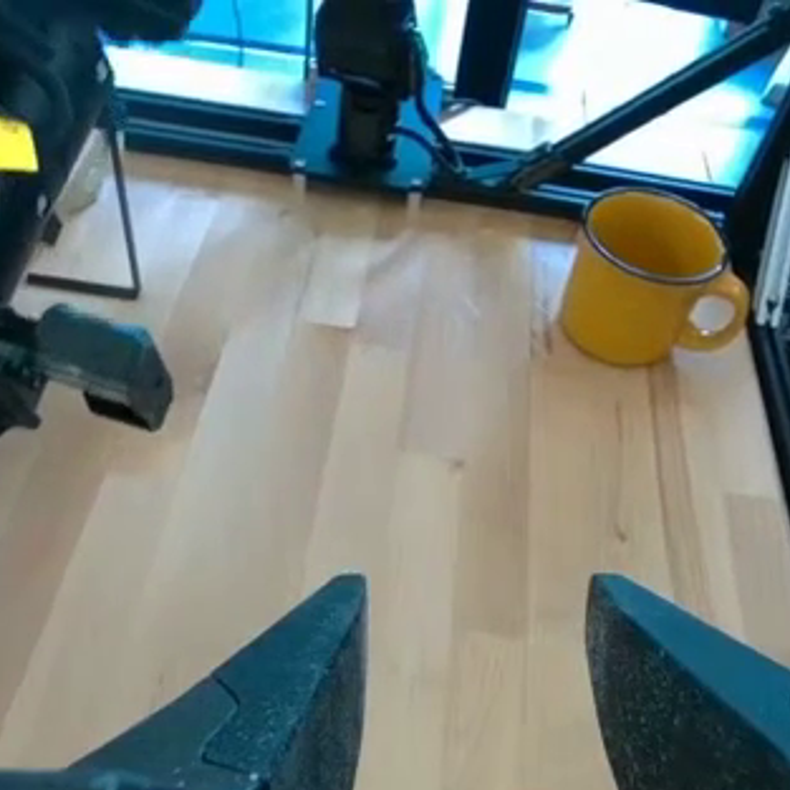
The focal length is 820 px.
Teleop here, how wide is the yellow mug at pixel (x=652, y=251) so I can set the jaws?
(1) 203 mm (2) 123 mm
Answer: (2)
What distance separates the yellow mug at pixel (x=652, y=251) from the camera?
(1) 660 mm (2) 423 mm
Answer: (1)
